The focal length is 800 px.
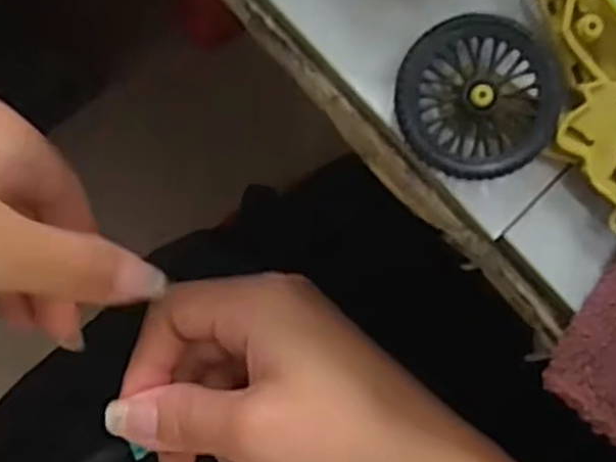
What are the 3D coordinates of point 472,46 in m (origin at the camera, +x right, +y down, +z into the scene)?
(0.039, -0.044, 0.187)

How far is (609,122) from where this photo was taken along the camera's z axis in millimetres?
188

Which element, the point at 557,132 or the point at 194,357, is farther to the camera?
the point at 194,357

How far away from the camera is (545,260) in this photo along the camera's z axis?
0.648 ft

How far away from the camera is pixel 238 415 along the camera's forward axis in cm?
24.8

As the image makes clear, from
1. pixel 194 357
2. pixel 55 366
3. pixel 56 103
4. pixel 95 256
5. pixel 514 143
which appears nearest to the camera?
pixel 514 143

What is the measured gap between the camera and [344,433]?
0.245 metres

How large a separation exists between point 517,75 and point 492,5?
0.070ft

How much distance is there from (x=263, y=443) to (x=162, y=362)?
53 millimetres

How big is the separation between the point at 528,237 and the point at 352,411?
3.28 inches

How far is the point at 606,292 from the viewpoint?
0.639ft

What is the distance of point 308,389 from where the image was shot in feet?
0.811

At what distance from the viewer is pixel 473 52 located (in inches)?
7.39

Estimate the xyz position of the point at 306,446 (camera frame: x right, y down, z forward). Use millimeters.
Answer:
(0, 66, 245)

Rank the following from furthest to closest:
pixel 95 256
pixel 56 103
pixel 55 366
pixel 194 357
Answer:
pixel 56 103, pixel 55 366, pixel 194 357, pixel 95 256

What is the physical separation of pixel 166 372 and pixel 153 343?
1.1 cm

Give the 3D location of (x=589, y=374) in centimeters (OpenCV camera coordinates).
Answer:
(6.9, 3.5, 19.3)

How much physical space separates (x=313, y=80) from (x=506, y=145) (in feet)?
0.167

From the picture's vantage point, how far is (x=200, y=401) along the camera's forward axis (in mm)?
263

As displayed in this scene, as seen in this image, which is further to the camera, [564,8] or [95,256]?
[95,256]

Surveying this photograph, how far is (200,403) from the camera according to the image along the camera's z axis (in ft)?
0.861

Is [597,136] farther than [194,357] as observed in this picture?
No

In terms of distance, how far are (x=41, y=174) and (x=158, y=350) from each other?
7.5 cm
